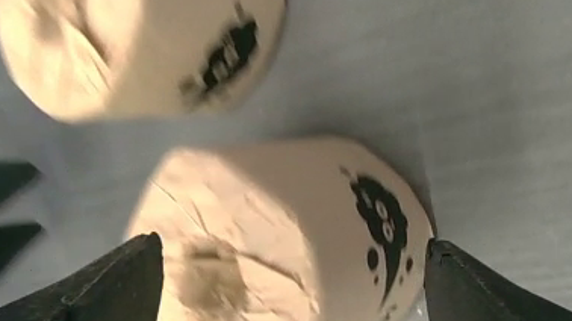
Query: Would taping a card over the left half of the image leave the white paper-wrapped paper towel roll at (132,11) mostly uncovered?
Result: No
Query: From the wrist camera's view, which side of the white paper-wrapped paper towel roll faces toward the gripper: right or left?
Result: Right
